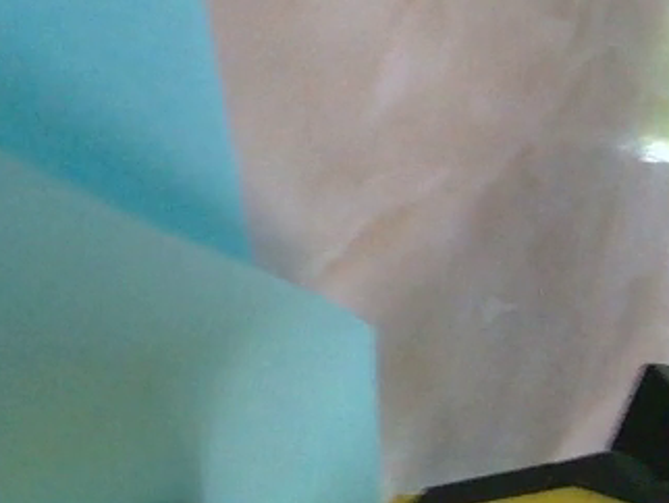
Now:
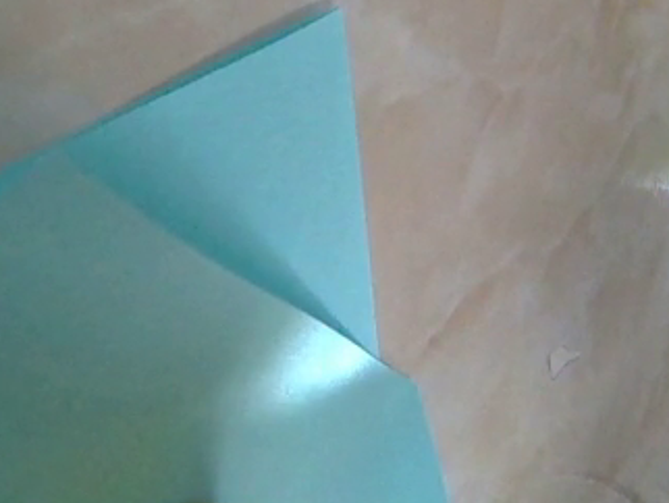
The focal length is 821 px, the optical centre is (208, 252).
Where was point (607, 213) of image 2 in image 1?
[552, 152]
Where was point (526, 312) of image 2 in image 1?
[452, 250]
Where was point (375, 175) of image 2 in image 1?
[253, 56]
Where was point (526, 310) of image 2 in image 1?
[452, 248]
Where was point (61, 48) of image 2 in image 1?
out of view
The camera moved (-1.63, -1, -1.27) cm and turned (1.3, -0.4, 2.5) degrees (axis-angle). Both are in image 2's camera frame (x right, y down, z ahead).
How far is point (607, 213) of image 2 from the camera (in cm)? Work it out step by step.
Match in image 1: (552, 152)
Lens distortion: small
Corrected for the turn = (552, 152) rotated by (-1.3, 0.4, -2.5) degrees = (554, 156)
Shift in y = 156 − 213 = -57 px
Pixels from centre = 156 − 252 = -96 px
Depth = (focal length × move down − pixels from centre × move ahead) ÷ shift = (821 × (-1) − (-96) × (-1.27)) ÷ (-57) = (-821 − 121.92) ÷ (-57) = -942.92 ÷ (-57) = 16.5 cm
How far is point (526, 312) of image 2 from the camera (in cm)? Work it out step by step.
Match in image 1: (452, 250)
Lens distortion: small
Corrected for the turn = (452, 250) rotated by (-1.3, 0.4, -2.5) degrees = (458, 258)
Shift in x = 458 − 526 = -68 px
Pixels from centre = 458 − 208 = 250 px
Depth = (focal length × move right − pixels from centre × move ahead) ÷ shift = (821 × (-1.63) − 250 × (-1.27)) ÷ (-68) = (-1338.23 − (-317.5)) ÷ (-68) = -1020.73 ÷ (-68) = 15.0 cm
